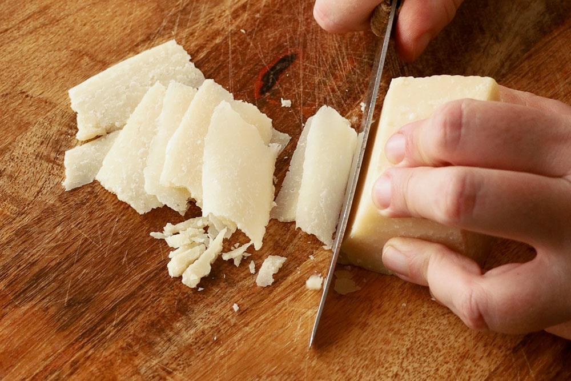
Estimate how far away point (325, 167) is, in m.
0.430
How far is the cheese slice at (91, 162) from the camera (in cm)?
44.3
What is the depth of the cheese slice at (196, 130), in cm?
43.1
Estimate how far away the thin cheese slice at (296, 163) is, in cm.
43.7
